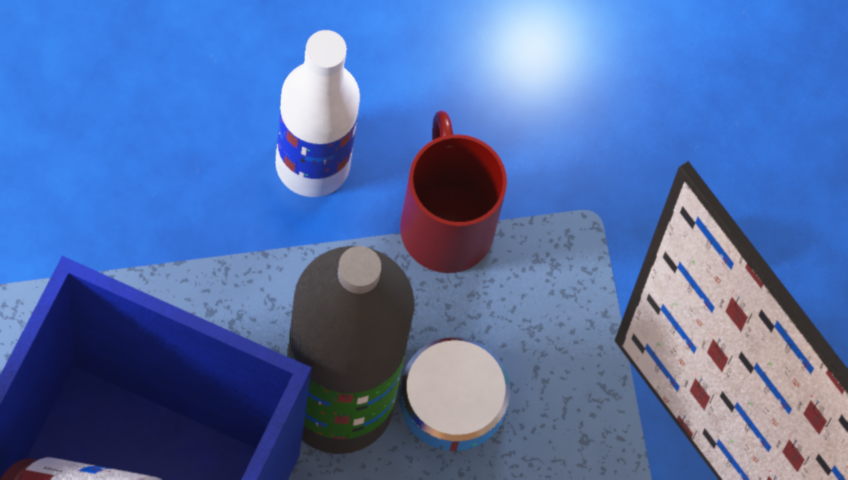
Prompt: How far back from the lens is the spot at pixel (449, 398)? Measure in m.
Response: Approx. 2.86 m.

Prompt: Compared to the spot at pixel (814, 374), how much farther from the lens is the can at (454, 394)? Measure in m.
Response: Approx. 0.39 m.

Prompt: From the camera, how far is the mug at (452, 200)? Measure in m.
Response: Approx. 2.95 m.

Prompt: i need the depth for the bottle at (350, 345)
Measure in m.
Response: Approx. 2.65 m.

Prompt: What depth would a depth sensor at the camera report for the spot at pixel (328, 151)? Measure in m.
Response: Approx. 2.86 m.

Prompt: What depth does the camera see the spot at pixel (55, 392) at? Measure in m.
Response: Approx. 2.85 m.

